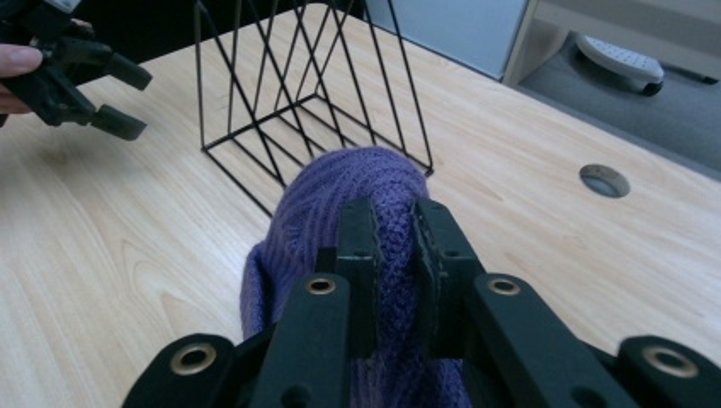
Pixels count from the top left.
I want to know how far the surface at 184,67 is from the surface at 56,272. about 322 mm
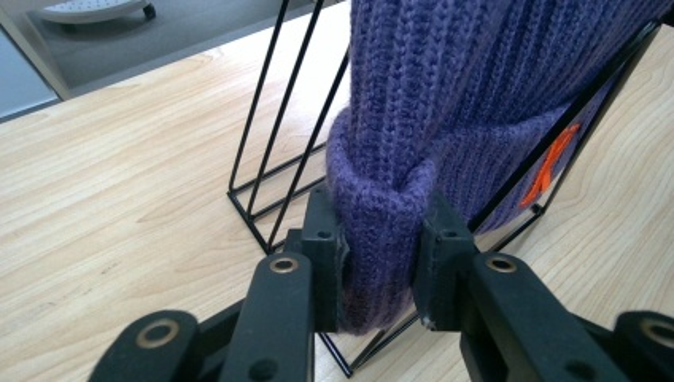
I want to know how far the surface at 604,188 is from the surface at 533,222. about 79 mm
